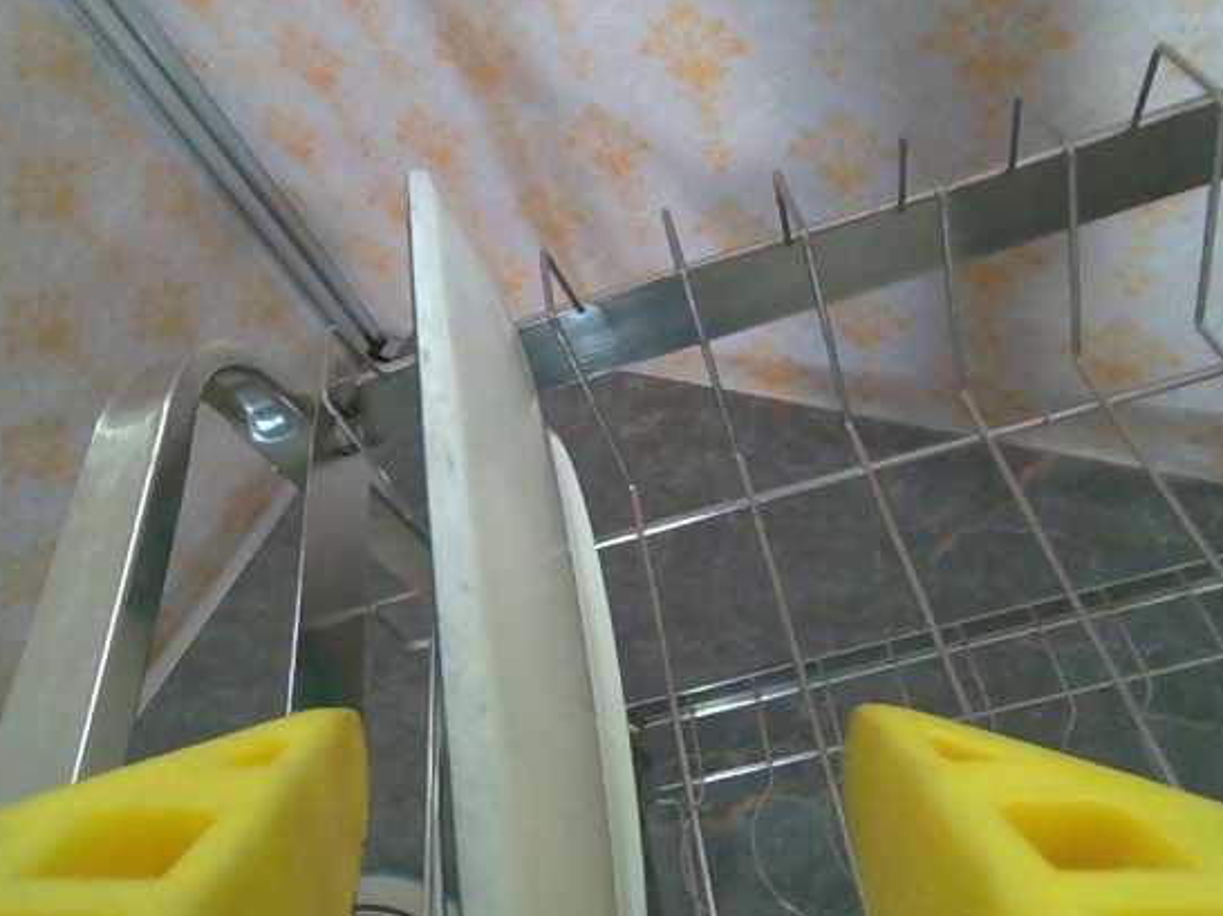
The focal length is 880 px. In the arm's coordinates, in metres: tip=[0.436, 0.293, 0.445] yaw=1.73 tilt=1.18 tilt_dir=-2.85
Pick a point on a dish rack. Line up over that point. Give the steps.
Dish rack: at (953, 249)
Where the gripper would land: below the image
Error right in the image: about 0.072 m
Error up in the image: about 0.153 m
Image right, in the arm's axes = (cos(yaw), sin(yaw)) = (cos(1.73), sin(1.73)) = (-0.159, 0.987)
Image up, in the arm's axes = (-sin(yaw), cos(yaw)) = (-0.987, -0.159)
Move = error right * image right + error up * image up = 0.072 * (-0.159, 0.987) + 0.153 * (-0.987, -0.159) = (-0.162, 0.047) m
New position = tip + move = (0.436, 0.293) + (-0.162, 0.047) = (0.274, 0.340) m
Distance to move = sqrt((-0.162)^2 + 0.047^2) = 0.169 m
Lined up to begin with (within 0.02 m)? 0.169 >= 0.02, so no
